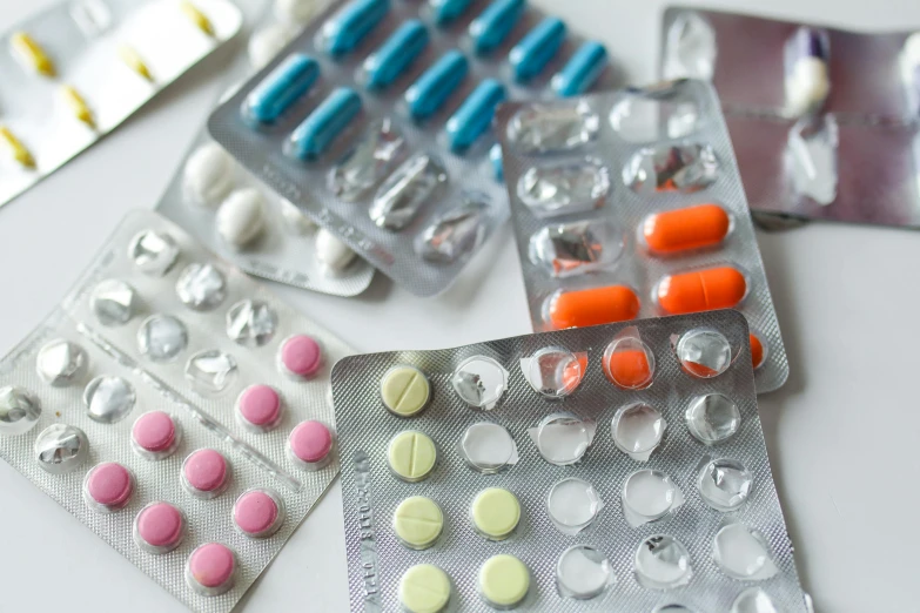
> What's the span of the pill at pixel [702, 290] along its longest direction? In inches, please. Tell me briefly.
0.6 inches.
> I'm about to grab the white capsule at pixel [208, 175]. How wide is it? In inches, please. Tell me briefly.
I'd put it at 0.4 inches.
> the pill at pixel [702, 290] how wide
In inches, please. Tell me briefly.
About 0.3 inches across.
